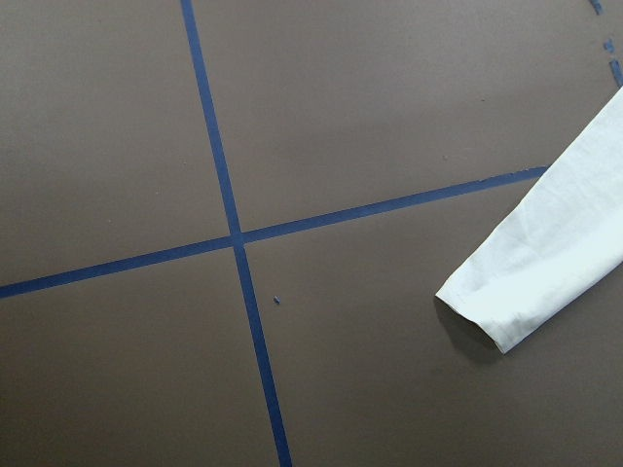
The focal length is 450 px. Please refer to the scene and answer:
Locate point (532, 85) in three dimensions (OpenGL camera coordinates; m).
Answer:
(0.214, 0.146, -0.438)

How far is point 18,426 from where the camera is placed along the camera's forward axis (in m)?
0.368

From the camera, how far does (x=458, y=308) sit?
393 mm

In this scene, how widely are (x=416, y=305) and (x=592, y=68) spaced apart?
0.971 ft

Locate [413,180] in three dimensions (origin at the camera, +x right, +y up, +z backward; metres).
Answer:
(0.093, 0.051, -0.417)

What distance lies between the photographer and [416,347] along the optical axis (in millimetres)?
397

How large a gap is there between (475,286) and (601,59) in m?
0.265

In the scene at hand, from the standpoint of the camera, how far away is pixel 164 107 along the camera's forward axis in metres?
0.412

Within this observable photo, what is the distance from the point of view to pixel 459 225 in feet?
1.360

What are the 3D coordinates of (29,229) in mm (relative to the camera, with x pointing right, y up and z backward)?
(-244, 6, -390)

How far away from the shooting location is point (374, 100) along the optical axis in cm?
42.5

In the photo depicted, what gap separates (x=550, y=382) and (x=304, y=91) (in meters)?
0.344

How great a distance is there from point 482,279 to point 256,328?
20.5 cm

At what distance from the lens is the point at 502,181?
1.387ft

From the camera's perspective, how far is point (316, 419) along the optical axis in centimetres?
38.4

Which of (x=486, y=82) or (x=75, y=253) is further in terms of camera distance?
(x=486, y=82)

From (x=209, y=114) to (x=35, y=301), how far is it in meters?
0.220

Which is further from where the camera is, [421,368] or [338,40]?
[338,40]

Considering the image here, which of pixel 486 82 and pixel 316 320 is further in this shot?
pixel 486 82

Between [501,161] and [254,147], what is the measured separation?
0.231 m

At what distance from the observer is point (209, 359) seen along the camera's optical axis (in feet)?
1.263
